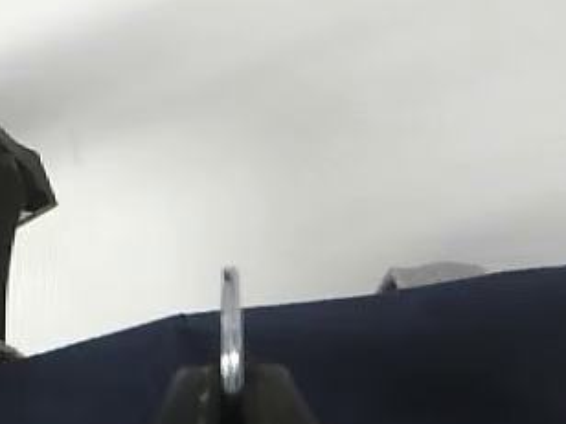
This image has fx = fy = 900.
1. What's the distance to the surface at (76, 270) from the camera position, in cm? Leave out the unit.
48.4
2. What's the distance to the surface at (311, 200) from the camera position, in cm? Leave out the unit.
48.0
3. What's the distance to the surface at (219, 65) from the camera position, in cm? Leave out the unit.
56.1
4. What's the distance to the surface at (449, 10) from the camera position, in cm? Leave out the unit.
54.7
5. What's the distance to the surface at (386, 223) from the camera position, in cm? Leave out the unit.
46.2
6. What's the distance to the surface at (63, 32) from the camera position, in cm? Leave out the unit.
61.5
